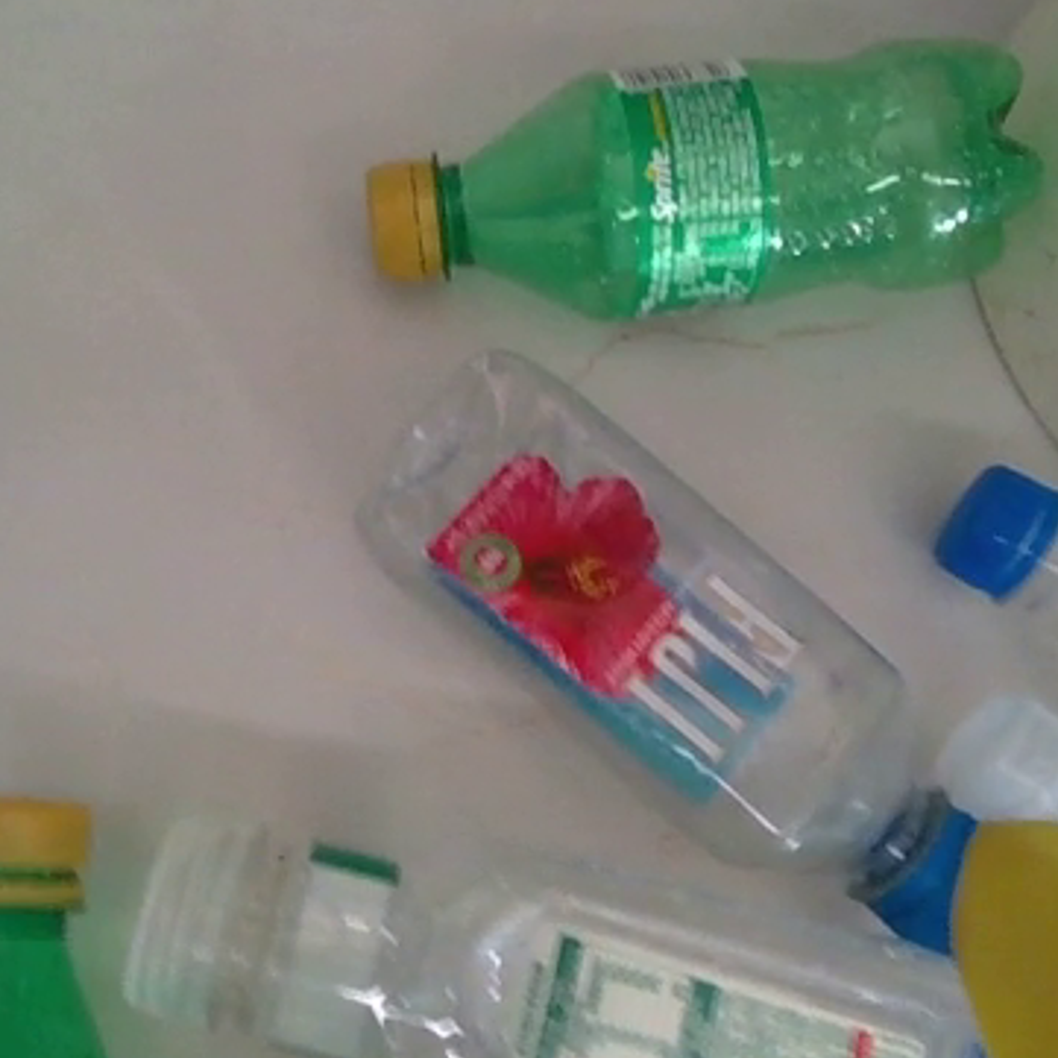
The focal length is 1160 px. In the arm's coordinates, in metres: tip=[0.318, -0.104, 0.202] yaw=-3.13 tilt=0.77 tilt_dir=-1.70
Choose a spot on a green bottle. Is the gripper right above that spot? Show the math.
Green bottle: pixel (21, 1044)
Going straight down, the gripper lands at: (364, 848)
Offset right in the image ≈ -0.063 m
Offset up in the image ≈ -0.034 m
Image right, in the arm's axes = (cos(yaw), sin(yaw)) = (cos(-3.13), sin(-3.13)) = (-1.000, -0.012)
Image up, in the arm's axes = (-sin(yaw), cos(yaw)) = (0.012, -1.000)
Move = offset right × image right + offset up × image up = -0.063 × (-1.000, -0.012) + (-0.034) × (0.012, -1.000) = (0.063, 0.035) m
Target = tip + move = (0.318, -0.104) + (0.063, 0.035) = (0.381, -0.069) m
Length of the move = √(0.063² + 0.035²) = 0.072 m
Lined up (within 0.02 m)? 0.072 ≥ 0.02, so no
